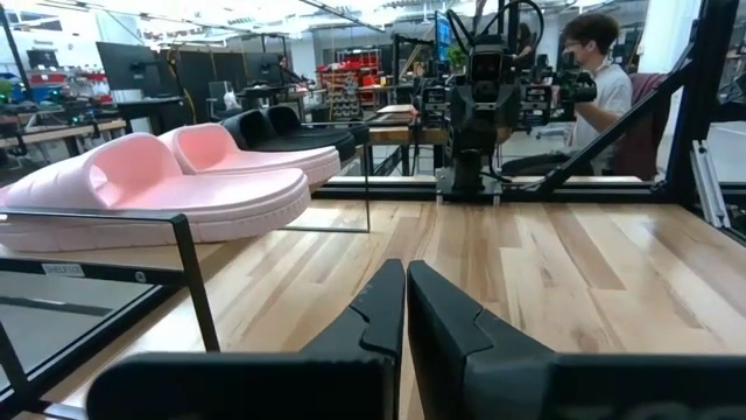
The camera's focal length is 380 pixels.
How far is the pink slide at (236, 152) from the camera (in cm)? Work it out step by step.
True size ≈ 15.0 cm
Edge pixels: (168, 146), (339, 161)
Size in the image = √((339 - 168)² + (161 - 146)²) = 172 px
Distance = focal length × true size / size in the image = 380 × 15.0 / 172 = 33.1 cm
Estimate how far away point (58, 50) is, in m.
3.716
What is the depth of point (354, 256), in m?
0.562
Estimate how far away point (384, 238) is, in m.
0.615
